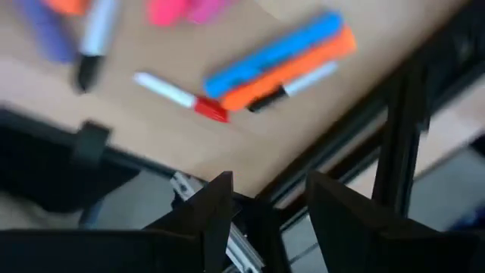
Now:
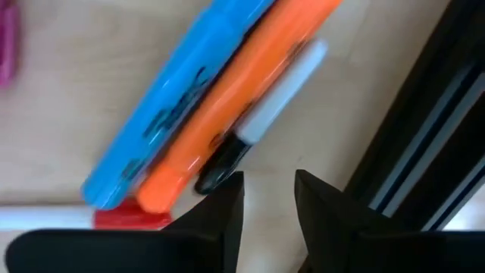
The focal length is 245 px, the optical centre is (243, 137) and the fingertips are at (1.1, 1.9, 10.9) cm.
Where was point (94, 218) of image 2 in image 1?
[195, 103]
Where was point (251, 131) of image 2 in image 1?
[292, 89]
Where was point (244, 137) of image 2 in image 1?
[287, 90]
